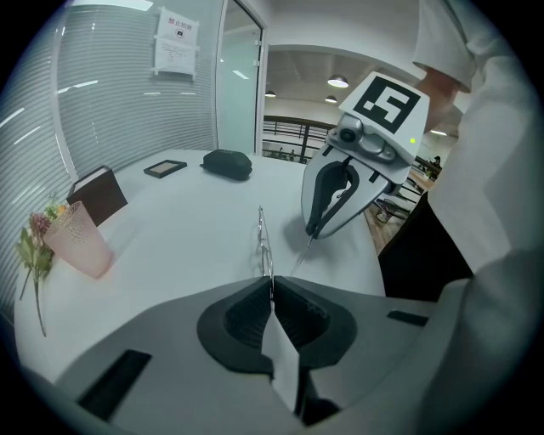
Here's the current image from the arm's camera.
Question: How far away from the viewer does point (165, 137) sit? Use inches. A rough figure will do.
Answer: It's 24 inches away.

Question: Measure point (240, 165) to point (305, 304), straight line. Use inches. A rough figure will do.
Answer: Just about 12 inches.

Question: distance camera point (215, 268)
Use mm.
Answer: 147 millimeters from the camera.

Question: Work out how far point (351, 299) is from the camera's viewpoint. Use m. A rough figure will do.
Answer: 0.06 meters.

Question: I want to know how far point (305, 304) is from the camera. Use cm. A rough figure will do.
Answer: 7 centimeters from the camera.

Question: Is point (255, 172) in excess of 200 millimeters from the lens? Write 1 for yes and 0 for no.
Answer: 1

